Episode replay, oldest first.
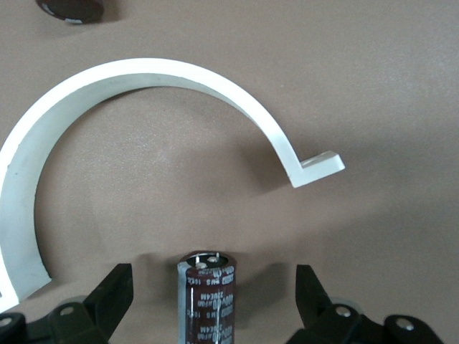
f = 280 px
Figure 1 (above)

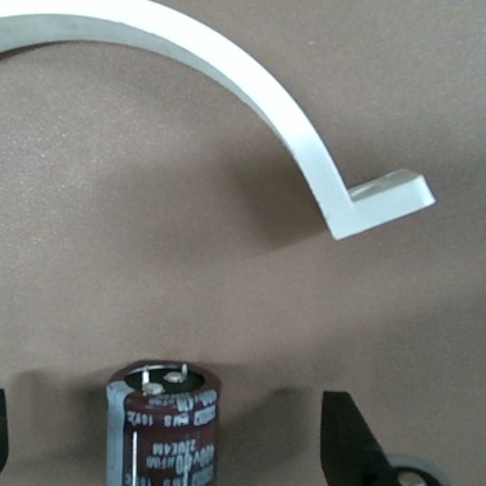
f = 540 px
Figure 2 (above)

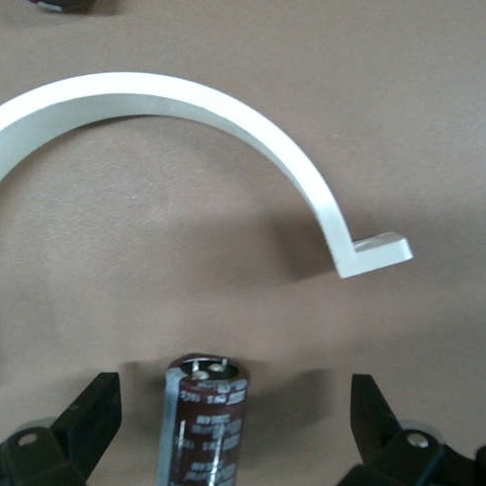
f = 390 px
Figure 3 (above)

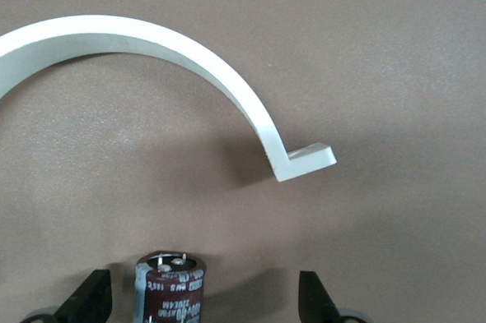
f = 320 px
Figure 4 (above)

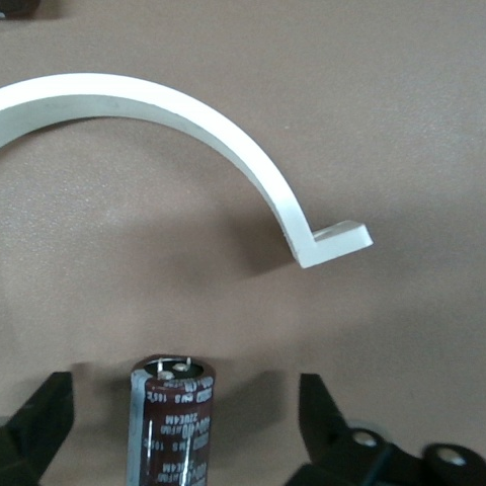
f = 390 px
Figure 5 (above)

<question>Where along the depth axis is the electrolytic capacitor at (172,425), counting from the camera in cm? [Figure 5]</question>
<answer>about 12.8 cm</answer>
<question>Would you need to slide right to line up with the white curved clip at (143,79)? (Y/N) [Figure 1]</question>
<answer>N</answer>
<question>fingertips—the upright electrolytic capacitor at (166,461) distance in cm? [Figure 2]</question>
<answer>about 3.5 cm</answer>
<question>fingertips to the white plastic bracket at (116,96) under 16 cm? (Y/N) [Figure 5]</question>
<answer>Y</answer>
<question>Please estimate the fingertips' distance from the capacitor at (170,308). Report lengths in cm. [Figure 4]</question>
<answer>about 4.0 cm</answer>
